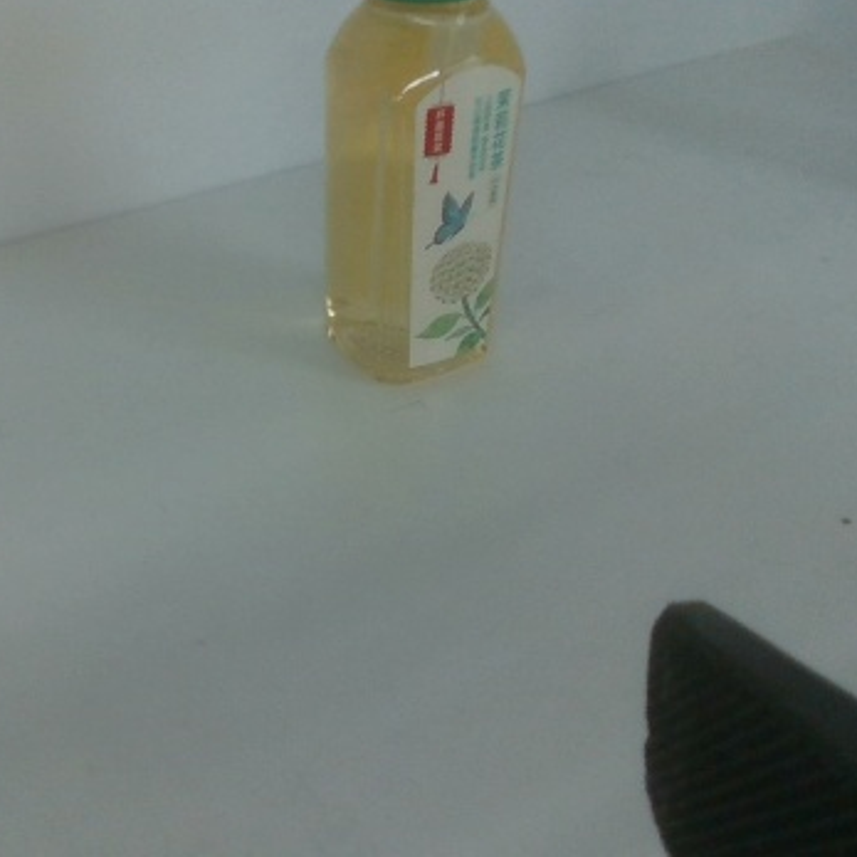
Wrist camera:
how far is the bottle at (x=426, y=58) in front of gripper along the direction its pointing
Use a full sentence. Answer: In the pointing direction, the distance still to close between the jaws and the bottle at (x=426, y=58) is 287 millimetres.
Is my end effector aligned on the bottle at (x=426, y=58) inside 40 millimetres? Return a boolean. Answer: false
